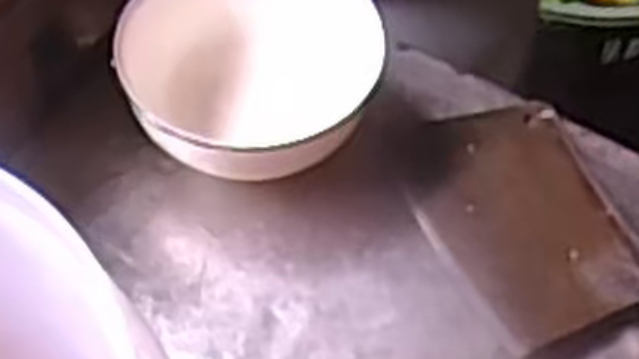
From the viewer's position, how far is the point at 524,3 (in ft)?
3.368

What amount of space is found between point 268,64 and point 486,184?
0.141 meters

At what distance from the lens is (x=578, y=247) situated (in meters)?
0.688

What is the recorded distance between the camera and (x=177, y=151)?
0.710 meters

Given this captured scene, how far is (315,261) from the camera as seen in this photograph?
700 millimetres

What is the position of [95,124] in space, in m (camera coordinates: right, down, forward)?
(-0.136, -0.034, 0.765)

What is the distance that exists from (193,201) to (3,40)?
13.9 cm

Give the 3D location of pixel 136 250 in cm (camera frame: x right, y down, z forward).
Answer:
(-10.2, 4.0, 70.5)

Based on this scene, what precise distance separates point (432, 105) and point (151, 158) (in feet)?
0.563

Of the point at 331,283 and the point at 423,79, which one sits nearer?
the point at 331,283

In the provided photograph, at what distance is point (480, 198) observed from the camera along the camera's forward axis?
71.0 centimetres

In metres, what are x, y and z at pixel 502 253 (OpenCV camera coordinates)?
(0.098, 0.040, 0.683)

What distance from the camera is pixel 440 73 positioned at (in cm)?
77.1

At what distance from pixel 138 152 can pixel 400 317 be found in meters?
0.191

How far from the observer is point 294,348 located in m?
0.667

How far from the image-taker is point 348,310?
68.2 cm

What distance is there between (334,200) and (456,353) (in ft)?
0.388

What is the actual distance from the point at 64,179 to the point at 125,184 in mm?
37

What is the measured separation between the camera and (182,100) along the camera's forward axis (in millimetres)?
729
